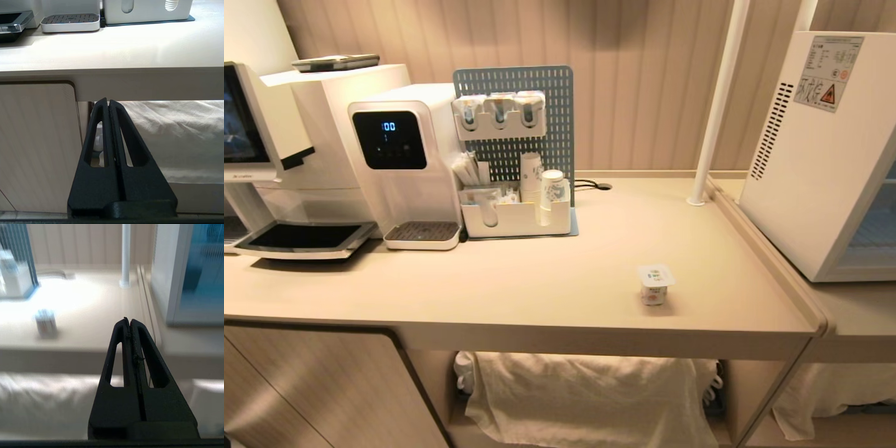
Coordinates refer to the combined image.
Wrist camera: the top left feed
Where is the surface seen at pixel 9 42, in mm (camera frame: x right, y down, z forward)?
(-312, -213, 587)

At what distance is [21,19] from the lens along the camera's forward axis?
0.57m

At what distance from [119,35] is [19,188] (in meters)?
0.76

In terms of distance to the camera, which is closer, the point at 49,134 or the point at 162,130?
the point at 49,134

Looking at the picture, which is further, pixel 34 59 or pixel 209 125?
pixel 209 125

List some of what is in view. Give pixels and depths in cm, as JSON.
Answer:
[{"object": "white cloth", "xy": [202, 140], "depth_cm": 81.1}]

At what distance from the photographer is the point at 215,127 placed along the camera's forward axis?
80.1 centimetres

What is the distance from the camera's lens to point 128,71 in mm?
484

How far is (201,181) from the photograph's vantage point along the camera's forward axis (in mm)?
836

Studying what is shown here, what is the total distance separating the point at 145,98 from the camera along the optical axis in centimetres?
54.6

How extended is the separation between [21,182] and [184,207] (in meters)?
0.78

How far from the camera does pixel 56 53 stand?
1.742ft

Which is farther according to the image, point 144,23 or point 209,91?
point 144,23

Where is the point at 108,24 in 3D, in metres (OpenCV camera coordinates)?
(-0.012, -0.294, 0.682)

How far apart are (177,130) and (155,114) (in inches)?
4.01

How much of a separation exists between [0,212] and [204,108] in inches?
46.39

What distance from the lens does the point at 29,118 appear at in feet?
1.85

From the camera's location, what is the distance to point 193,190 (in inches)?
35.00
